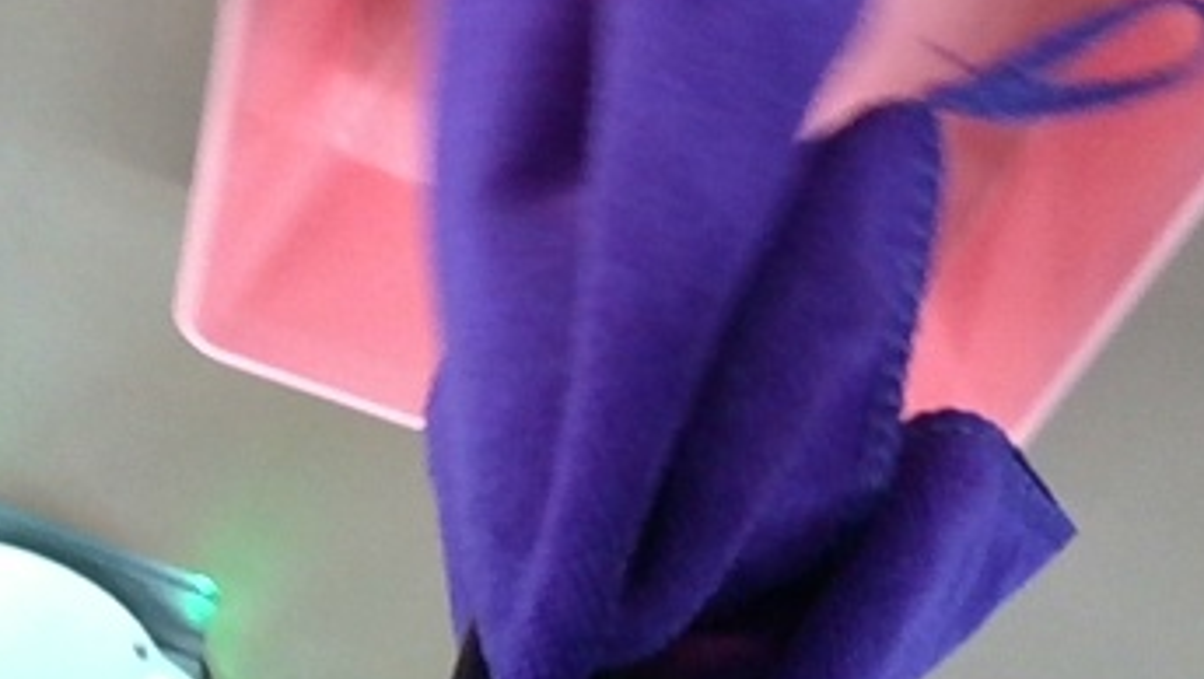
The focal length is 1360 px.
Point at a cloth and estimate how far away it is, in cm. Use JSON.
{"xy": [691, 491], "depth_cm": 15.6}
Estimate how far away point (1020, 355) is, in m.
0.41
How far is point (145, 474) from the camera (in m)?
0.61
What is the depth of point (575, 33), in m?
0.20
